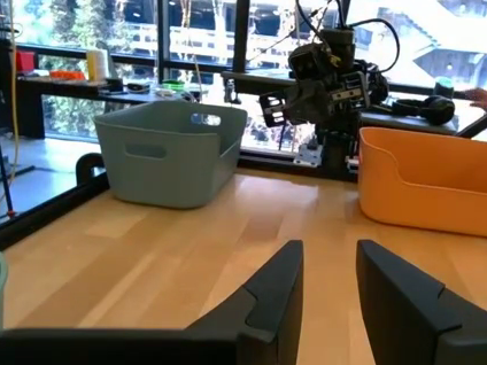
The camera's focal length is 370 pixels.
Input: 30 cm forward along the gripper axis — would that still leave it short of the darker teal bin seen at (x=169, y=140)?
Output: yep
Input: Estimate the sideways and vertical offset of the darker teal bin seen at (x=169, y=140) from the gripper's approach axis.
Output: Aligning the claw with the darker teal bin seen at (x=169, y=140) in the gripper's frame takes 7.0 in to the left and 2.1 in down.
